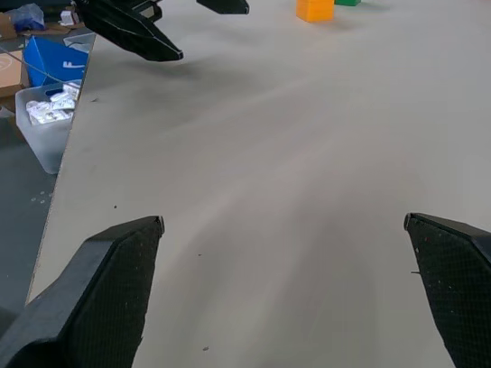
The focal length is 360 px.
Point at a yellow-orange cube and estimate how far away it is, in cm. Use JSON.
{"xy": [315, 5], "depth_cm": 37.2}
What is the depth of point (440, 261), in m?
0.086
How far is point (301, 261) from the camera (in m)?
0.137
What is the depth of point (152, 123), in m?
0.220
